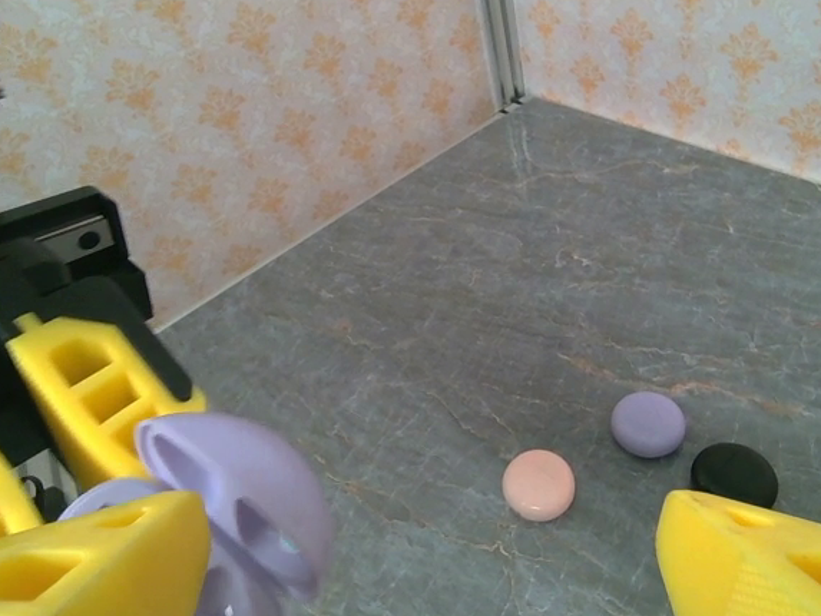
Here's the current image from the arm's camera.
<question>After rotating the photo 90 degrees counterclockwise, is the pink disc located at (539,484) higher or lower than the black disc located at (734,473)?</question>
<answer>lower</answer>
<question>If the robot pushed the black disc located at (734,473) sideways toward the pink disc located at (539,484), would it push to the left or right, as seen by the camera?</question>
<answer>left</answer>
